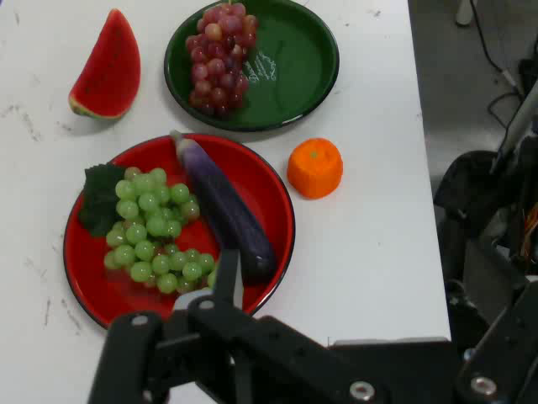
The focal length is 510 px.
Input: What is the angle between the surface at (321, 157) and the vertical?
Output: approx. 89 degrees
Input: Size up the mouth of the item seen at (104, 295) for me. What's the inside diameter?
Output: approx. 23 centimetres
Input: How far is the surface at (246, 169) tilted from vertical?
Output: approx. 35 degrees
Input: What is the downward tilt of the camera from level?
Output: approx. 63 degrees
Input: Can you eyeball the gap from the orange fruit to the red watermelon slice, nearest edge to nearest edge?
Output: approx. 22 centimetres
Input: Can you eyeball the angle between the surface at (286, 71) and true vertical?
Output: approx. 83 degrees
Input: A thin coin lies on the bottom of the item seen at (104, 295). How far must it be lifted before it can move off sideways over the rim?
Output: approx. 3 centimetres
